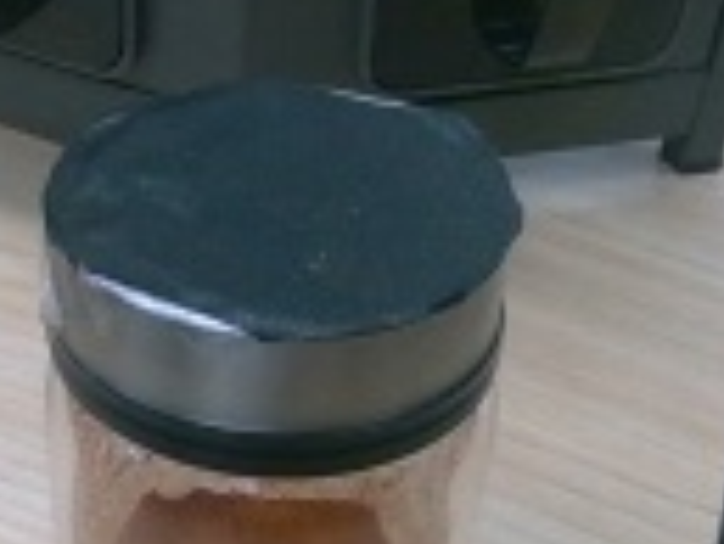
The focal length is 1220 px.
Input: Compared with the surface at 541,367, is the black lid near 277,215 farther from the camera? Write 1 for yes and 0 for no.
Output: 0
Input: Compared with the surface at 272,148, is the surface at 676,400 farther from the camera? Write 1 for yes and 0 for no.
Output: 1
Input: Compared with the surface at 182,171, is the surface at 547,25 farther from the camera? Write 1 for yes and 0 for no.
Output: 1
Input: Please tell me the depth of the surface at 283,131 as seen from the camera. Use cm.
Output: around 17.0 cm
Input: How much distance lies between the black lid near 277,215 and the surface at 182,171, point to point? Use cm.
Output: around 1.5 cm
